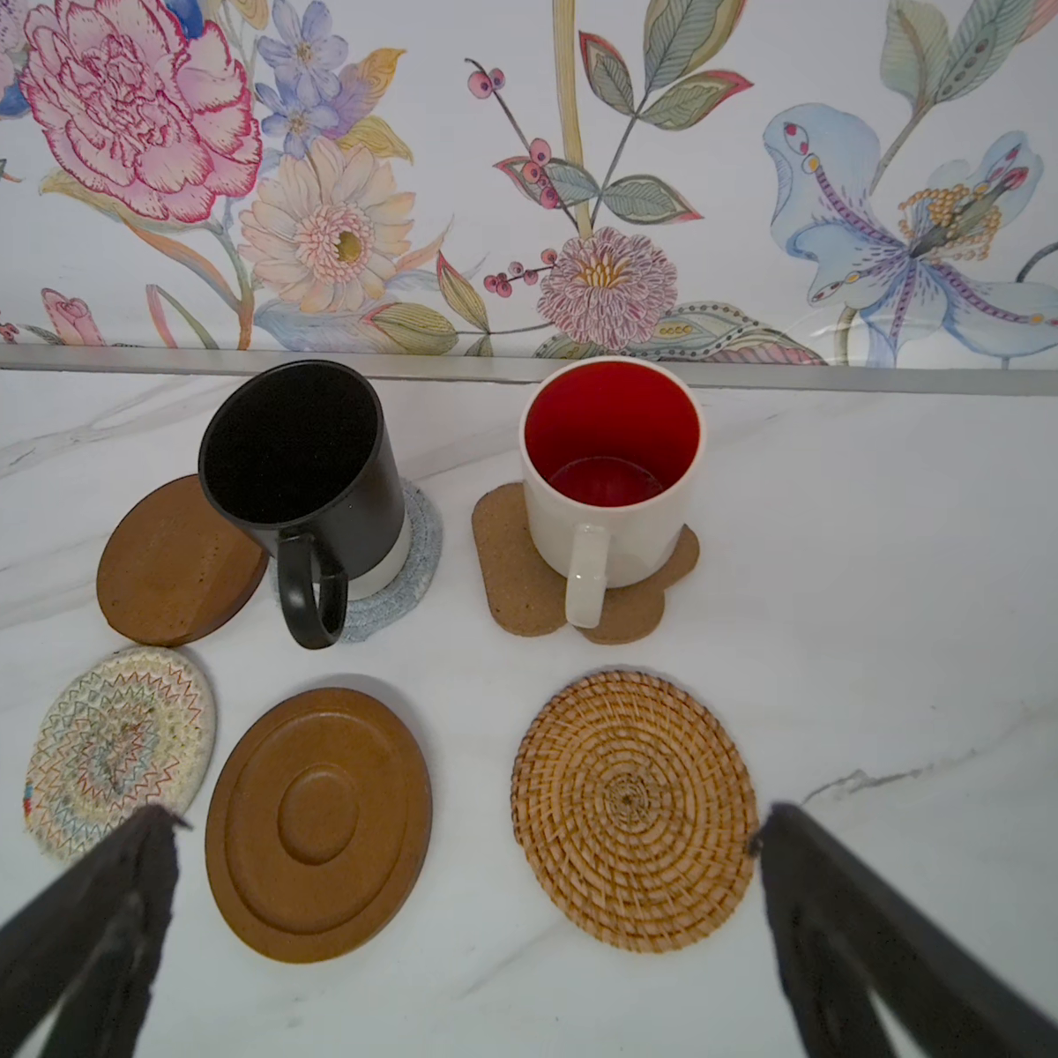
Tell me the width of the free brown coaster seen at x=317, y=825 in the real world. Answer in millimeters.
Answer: Approximately 108mm
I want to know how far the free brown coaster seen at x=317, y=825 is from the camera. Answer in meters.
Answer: Approximately 0.28m
